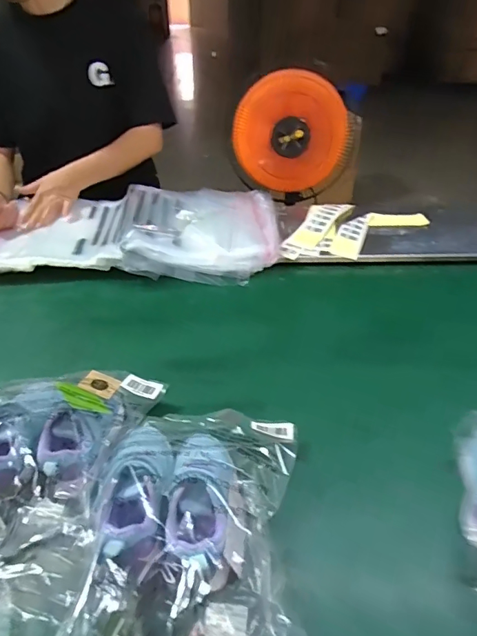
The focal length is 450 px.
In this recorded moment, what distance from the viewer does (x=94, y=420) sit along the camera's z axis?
507 millimetres

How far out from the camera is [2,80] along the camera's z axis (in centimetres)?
103.4

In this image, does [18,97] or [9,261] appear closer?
[9,261]

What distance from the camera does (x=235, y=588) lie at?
0.431 metres

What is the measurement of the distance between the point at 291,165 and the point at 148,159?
0.356 metres

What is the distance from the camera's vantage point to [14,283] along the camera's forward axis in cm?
85.0

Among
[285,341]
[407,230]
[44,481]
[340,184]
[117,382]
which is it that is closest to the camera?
[44,481]

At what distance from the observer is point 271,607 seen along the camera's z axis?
397 millimetres

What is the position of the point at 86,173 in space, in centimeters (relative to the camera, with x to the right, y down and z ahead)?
(-34.1, -32.4, 101.9)

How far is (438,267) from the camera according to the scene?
35.53 inches

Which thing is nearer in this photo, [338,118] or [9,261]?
[9,261]

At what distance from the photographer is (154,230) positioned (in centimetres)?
89.7

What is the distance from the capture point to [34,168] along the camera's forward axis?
3.956 feet

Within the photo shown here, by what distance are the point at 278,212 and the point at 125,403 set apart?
615 millimetres

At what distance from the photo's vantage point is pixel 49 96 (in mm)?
1129

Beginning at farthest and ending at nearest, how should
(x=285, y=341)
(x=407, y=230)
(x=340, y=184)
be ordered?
(x=340, y=184) → (x=407, y=230) → (x=285, y=341)

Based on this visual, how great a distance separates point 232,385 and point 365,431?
0.200 metres

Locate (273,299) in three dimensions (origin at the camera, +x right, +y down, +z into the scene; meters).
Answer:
(0.067, -0.036, 0.855)

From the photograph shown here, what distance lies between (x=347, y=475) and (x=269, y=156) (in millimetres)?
819

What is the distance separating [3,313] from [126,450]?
1.337ft

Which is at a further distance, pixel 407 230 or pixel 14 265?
pixel 407 230

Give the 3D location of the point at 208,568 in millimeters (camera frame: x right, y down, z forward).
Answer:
(-26, 216, 392)

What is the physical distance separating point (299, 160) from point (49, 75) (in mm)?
640
